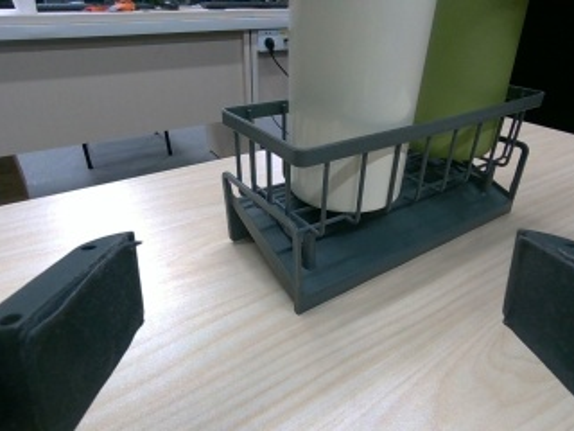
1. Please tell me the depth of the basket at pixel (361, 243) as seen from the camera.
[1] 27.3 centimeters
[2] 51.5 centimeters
[1] 27.3 centimeters
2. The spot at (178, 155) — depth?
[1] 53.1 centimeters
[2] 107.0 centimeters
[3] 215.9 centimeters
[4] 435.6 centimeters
[3] 215.9 centimeters
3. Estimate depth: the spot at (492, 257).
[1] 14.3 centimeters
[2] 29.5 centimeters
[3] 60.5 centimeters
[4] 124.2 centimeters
[2] 29.5 centimeters
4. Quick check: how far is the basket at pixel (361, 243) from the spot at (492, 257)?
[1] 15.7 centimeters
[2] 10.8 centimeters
[2] 10.8 centimeters
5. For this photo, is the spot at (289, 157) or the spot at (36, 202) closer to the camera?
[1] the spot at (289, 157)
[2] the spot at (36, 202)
[1] the spot at (289, 157)
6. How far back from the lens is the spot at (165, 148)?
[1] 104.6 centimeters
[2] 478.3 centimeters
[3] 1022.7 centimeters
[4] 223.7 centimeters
[4] 223.7 centimeters
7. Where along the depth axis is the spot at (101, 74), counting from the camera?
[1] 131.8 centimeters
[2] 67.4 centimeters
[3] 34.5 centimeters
[1] 131.8 centimeters
